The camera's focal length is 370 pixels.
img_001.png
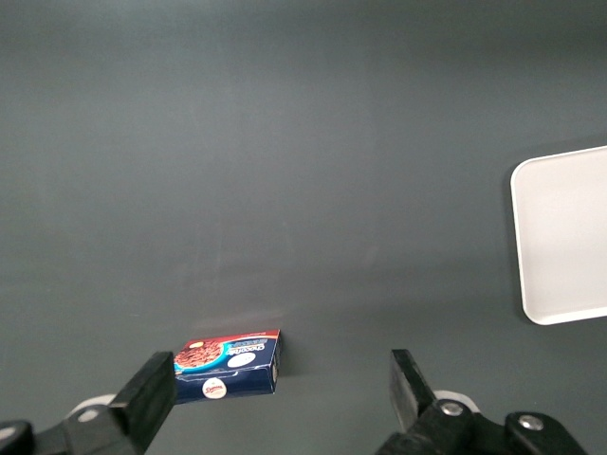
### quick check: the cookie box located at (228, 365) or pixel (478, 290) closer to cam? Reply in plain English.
The cookie box located at (228, 365) is the nearer one.

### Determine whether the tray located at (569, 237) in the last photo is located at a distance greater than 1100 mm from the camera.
No.

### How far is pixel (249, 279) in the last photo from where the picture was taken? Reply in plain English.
Roughly 537 mm.

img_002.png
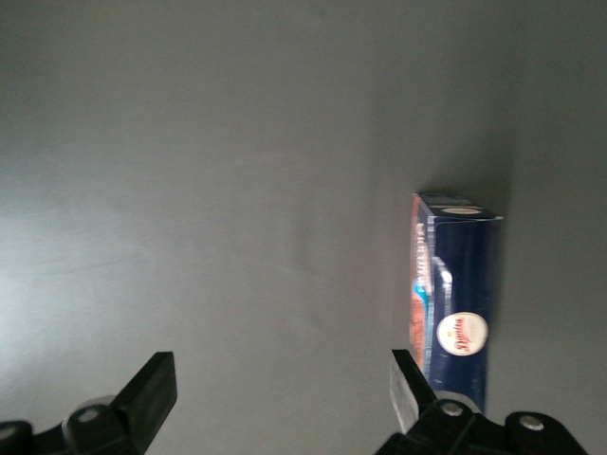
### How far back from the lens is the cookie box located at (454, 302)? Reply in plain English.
The camera is 218 mm from the cookie box located at (454, 302).

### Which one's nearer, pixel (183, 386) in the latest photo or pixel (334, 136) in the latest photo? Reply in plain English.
Pixel (334, 136) in the latest photo is closer to the camera.

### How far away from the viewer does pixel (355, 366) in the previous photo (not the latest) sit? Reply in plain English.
About 554 mm.

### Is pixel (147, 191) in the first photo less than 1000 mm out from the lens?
Yes.

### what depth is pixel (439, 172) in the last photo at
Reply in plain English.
It's about 286 mm away.

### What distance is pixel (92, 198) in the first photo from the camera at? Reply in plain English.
Estimated at 520 mm.

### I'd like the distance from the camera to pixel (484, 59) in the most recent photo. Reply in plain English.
It's roughly 264 mm from the lens.

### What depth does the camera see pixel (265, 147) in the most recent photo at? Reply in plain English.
I'd say 293 mm.

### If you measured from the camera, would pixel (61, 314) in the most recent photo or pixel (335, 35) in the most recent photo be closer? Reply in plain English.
It looks like pixel (335, 35) in the most recent photo is nearer.

